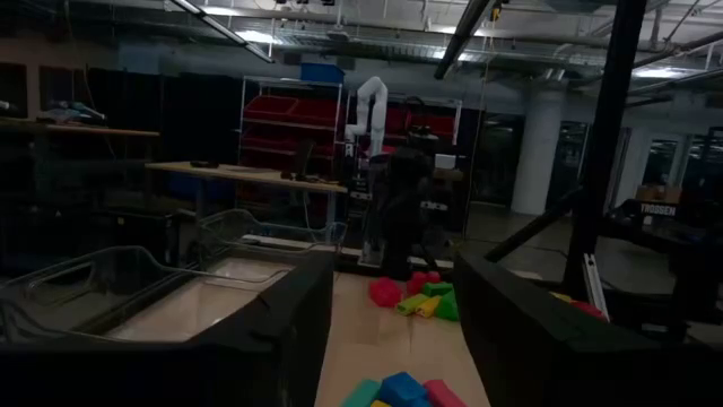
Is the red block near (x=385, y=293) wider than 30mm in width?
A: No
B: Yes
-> B
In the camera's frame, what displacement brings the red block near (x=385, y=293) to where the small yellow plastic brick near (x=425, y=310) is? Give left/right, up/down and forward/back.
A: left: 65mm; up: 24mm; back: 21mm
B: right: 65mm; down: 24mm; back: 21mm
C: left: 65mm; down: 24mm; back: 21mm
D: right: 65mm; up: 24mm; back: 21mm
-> B
